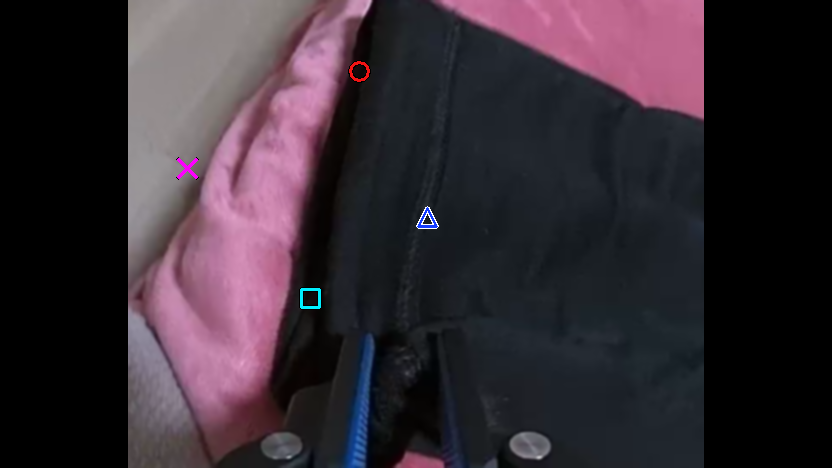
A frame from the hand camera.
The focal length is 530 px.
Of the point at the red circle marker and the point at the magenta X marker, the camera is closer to the point at the red circle marker.
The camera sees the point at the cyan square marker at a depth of 15.4 cm.
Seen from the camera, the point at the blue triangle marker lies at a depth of 17.1 cm.
